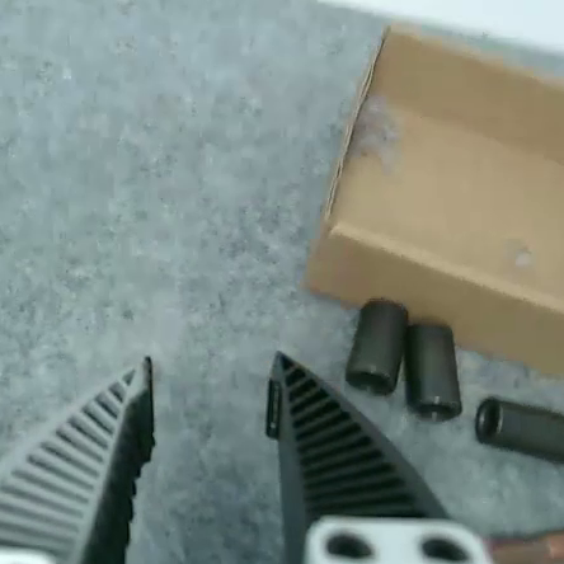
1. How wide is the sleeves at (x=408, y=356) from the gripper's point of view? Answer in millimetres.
about 17 millimetres
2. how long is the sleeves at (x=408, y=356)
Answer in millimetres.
about 34 millimetres
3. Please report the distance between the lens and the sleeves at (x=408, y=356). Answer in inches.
about 8 inches
